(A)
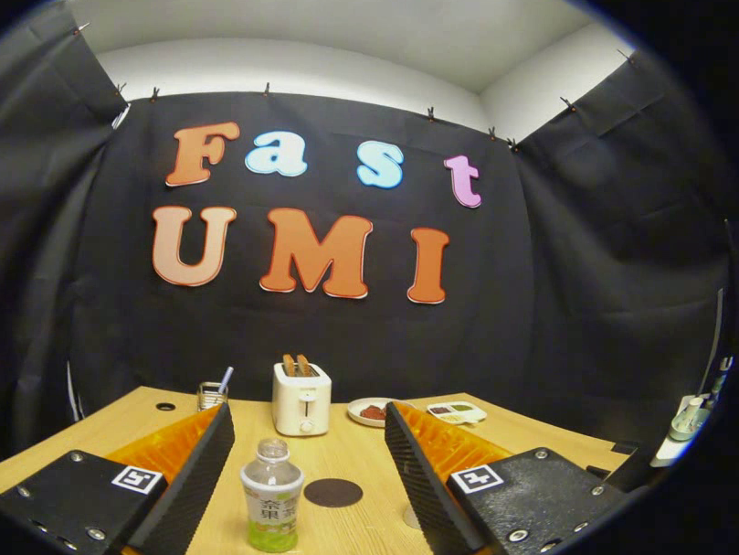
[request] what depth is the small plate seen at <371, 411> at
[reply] About 67.9 centimetres
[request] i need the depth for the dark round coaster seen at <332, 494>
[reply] About 32.8 centimetres
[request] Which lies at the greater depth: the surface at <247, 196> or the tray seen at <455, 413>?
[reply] The surface at <247, 196>
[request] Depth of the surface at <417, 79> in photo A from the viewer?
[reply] About 196.6 centimetres
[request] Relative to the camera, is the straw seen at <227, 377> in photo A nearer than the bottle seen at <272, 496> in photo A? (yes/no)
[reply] No
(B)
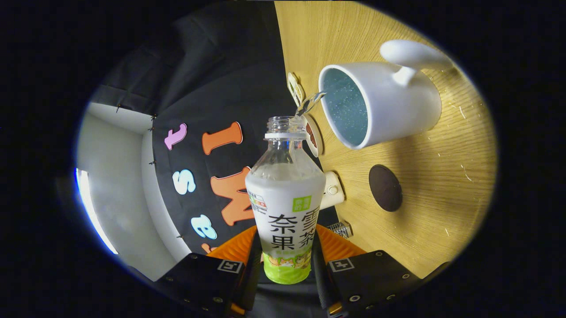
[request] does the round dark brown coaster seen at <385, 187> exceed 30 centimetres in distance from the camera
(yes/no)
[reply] No
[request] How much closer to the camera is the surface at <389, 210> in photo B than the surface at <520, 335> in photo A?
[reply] 96.1 centimetres
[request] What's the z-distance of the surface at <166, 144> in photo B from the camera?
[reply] About 89.8 centimetres
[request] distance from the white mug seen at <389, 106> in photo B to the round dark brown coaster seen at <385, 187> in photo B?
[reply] About 19.4 centimetres
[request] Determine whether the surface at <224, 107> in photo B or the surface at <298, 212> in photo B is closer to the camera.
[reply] The surface at <298, 212> in photo B
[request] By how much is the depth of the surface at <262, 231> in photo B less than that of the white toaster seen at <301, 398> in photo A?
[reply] 45.5 centimetres
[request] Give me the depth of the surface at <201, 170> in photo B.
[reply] About 82.2 centimetres
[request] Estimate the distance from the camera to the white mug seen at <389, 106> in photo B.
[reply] About 6.4 centimetres
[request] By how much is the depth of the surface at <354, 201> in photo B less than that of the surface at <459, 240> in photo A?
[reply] 75.4 centimetres
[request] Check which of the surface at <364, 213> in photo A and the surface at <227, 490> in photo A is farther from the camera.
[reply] The surface at <364, 213> in photo A
